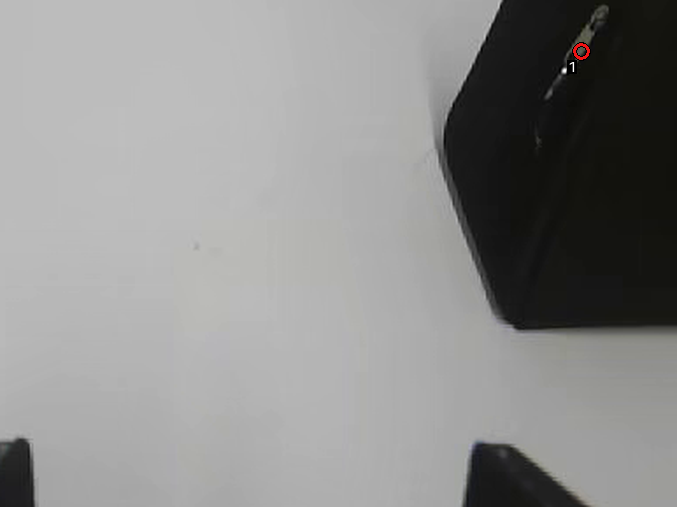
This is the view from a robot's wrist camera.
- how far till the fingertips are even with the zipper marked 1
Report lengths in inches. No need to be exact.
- 11 inches.
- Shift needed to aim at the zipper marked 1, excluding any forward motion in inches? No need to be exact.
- Right 6 inches / up 1 inch.
